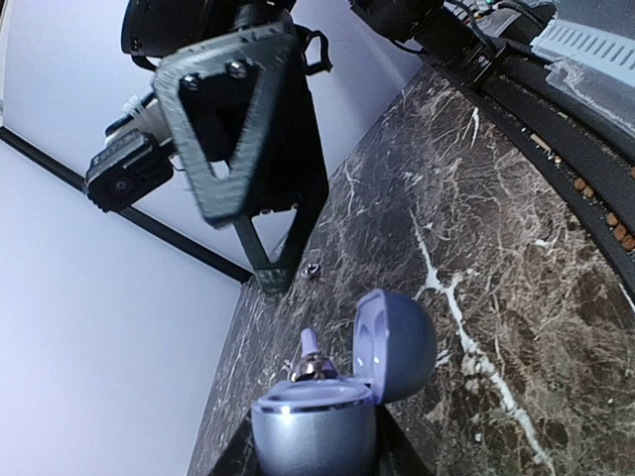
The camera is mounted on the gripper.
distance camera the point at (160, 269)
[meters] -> 0.832
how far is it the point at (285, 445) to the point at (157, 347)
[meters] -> 0.752
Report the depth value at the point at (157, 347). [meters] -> 0.694
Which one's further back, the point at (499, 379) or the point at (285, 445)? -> point at (499, 379)
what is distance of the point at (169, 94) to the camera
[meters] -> 0.120
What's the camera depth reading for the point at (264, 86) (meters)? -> 0.117
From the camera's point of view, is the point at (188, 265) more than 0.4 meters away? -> yes
